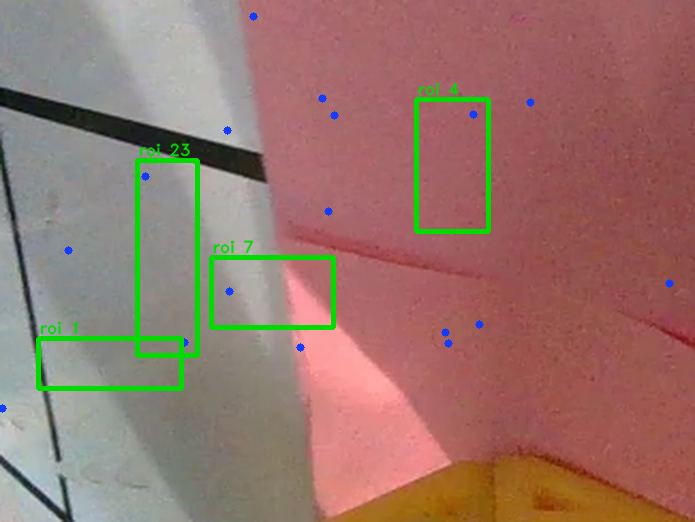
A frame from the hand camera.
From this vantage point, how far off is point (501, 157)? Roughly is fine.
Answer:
Measured from the camera, point (501, 157) is 82 mm away.
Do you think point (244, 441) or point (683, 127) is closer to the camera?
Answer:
Comparing point (244, 441) and point (683, 127), the smaller distance from the camera belongs to point (683, 127).
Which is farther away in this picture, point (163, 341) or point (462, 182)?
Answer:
Of the pair point (163, 341) and point (462, 182), the one farther out is point (163, 341).
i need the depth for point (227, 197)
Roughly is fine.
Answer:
Along the camera's viewing axis, point (227, 197) is 121 mm out.
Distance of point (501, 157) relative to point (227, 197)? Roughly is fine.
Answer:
A straight line from point (227, 197) to point (501, 157) would be 50 mm long.
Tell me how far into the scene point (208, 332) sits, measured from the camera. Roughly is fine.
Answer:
In this image, the depth of point (208, 332) is roughly 136 mm.
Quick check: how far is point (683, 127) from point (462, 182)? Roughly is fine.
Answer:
Measured in 3D, the distance from point (683, 127) to point (462, 182) is 26 mm.
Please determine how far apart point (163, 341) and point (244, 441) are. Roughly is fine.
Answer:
The segment joining point (163, 341) and point (244, 441) has a length of 23 mm.
